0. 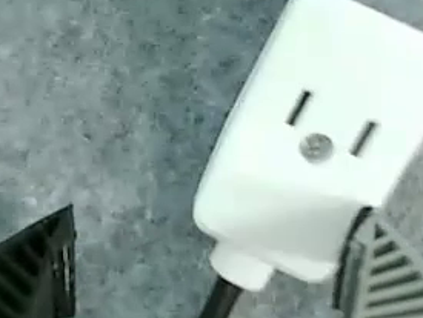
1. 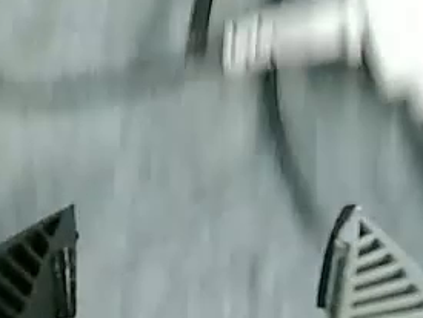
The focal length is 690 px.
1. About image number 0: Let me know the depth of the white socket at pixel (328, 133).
4.9 inches
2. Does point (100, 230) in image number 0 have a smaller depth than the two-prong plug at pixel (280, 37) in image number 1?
yes
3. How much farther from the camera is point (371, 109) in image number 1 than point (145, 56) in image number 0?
2.7 inches
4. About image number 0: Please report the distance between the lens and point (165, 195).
5.7 inches
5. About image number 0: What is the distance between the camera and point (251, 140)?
5.0 inches
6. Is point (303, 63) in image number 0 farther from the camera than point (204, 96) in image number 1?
no
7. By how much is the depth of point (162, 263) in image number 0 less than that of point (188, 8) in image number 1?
2.5 inches
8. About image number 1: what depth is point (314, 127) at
8.2 inches
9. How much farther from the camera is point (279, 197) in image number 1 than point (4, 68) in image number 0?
2.8 inches
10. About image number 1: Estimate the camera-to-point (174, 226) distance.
8.5 inches
